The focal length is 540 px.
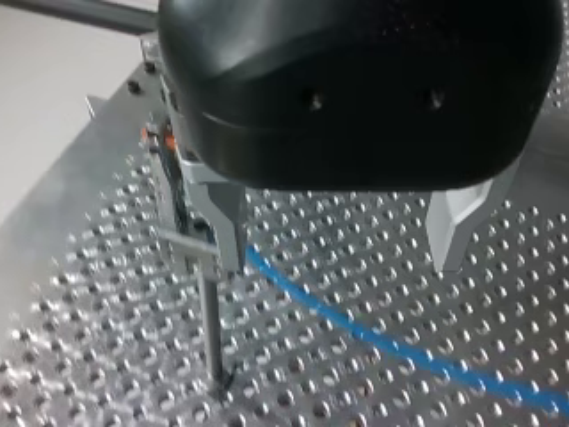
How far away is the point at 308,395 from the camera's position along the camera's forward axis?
0.29m

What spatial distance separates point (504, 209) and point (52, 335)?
12.24 inches

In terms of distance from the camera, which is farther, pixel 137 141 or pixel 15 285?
pixel 137 141

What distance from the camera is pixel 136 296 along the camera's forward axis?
32.8 cm

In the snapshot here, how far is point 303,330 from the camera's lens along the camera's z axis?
1.042 ft

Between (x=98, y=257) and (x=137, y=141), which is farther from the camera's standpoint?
(x=137, y=141)

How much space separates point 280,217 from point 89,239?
4.94 inches

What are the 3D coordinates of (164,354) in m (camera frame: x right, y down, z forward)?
(-0.067, 0.080, 0.304)

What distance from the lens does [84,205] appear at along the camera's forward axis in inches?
14.74

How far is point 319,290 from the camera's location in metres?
0.34

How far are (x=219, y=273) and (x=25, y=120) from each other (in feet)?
1.16

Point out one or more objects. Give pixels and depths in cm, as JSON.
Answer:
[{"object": "post", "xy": [210, 328], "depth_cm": 25.2}]

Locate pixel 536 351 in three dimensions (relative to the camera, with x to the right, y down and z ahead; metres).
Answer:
(0.149, 0.082, 0.314)

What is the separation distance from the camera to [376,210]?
383mm

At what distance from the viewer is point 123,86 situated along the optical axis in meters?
0.46

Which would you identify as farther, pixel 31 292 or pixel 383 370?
pixel 31 292

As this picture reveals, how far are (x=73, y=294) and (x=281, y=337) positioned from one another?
128 mm

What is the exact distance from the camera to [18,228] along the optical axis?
0.36 m
